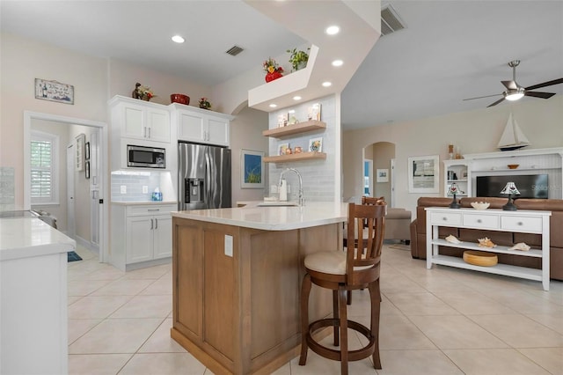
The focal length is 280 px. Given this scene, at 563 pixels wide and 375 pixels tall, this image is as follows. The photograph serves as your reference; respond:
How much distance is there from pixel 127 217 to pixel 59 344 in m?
3.19

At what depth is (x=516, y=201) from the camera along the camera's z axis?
344 cm

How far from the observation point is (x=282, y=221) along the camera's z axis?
1.42m

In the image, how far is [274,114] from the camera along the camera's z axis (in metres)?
4.30

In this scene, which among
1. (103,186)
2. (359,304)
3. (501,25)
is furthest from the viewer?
(103,186)

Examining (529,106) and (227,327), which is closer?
(227,327)

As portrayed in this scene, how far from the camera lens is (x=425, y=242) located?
4.16 meters

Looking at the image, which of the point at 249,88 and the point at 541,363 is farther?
the point at 249,88

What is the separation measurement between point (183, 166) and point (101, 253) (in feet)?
5.75

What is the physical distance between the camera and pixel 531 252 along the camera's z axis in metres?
3.18

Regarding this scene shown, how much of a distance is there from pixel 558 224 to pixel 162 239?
4.88m

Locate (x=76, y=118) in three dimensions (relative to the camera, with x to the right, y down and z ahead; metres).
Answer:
(-2.85, -0.96, 3.96)

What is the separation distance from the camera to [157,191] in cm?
454

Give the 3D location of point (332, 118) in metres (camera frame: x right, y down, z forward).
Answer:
(0.66, -0.89, 3.65)

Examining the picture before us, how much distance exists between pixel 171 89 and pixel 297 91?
2.53 meters

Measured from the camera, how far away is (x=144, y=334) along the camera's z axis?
2.12 m

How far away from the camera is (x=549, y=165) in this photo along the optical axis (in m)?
5.87

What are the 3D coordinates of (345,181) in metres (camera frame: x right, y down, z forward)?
(2.09, -0.19, 9.31)

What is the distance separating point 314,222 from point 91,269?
3.73 meters

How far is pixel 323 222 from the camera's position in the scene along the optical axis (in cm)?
160

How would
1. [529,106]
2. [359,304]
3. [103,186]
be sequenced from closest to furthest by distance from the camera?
[359,304]
[103,186]
[529,106]

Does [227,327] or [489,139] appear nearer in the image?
[227,327]

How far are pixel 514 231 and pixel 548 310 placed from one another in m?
1.04
